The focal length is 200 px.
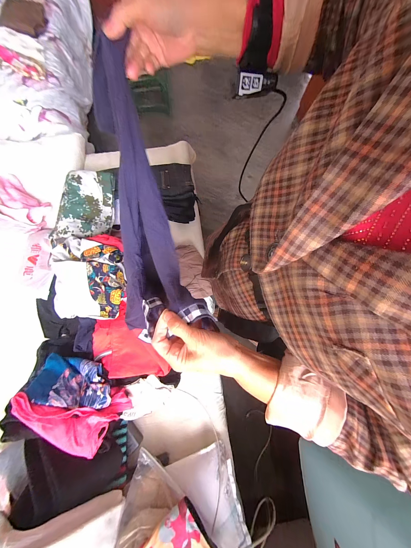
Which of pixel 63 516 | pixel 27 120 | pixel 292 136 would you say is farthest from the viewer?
pixel 27 120

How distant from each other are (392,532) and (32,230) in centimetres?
128.0

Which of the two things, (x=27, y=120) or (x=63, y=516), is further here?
(x=27, y=120)

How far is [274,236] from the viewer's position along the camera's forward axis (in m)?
0.206

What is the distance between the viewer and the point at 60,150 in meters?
0.925

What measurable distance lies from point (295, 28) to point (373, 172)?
0.273 m

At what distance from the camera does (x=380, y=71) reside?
13.4cm

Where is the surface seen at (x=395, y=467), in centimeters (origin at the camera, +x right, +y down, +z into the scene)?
(20.0, 20.4, 20.9)

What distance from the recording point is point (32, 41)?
953 millimetres

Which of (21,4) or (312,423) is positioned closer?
(312,423)

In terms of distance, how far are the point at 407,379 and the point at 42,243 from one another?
983mm

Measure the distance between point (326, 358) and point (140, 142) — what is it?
36.5cm

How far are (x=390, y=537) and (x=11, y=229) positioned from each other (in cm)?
134.3

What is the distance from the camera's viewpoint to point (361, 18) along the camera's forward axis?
210 millimetres

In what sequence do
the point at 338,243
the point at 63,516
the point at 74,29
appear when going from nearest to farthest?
1. the point at 338,243
2. the point at 63,516
3. the point at 74,29

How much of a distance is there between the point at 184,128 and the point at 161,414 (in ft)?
5.945

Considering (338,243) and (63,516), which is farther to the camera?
(63,516)

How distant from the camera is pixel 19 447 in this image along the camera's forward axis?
55.4cm

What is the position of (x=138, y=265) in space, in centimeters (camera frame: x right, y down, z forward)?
(-13.2, -1.6, 39.0)

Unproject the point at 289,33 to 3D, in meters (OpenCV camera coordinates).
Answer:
(0.108, -0.311, 0.257)

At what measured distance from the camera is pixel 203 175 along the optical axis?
1.458 meters

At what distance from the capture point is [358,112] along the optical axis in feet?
0.464

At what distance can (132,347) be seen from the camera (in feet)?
1.955
